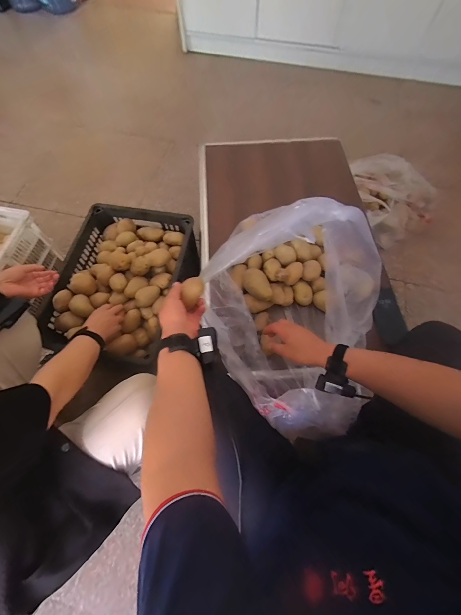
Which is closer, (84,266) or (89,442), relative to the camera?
(89,442)

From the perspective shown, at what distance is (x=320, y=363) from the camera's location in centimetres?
51.0

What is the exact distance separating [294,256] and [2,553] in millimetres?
796

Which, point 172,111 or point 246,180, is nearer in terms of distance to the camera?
point 246,180

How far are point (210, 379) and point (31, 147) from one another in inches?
69.11

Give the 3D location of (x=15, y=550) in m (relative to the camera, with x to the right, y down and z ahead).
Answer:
(-0.326, 0.368, 0.401)

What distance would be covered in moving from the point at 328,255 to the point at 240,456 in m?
0.488

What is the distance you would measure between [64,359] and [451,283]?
1.574 metres

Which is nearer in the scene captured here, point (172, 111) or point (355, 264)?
point (355, 264)

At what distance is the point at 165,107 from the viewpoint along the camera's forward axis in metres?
1.621

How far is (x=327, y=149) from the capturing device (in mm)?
988

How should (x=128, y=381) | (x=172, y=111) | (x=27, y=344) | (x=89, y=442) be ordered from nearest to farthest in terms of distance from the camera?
(x=89, y=442), (x=128, y=381), (x=27, y=344), (x=172, y=111)

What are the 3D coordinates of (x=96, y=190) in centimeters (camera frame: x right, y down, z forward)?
(-70.0, -61.0, 138.1)

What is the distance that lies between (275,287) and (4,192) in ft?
4.947

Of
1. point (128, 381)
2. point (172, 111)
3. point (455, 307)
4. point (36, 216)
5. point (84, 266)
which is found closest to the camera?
point (128, 381)

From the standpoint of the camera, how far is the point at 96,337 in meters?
0.604

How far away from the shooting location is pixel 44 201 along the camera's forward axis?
1.318 meters

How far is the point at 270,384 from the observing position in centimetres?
64.3

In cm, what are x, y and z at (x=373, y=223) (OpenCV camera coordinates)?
(66.1, -38.8, 122.4)

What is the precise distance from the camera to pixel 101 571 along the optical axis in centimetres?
71.6

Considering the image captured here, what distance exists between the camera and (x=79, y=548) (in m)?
0.460

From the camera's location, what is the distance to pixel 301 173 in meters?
0.998

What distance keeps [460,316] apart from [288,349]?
927mm
